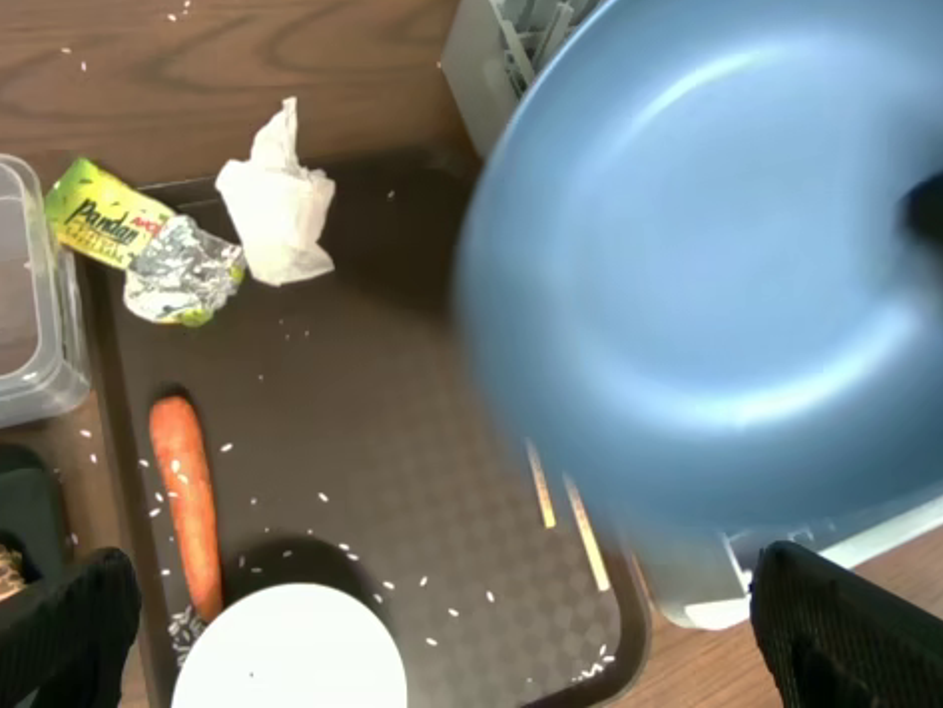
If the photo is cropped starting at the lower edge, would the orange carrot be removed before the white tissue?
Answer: Yes.
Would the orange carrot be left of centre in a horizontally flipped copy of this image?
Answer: No.
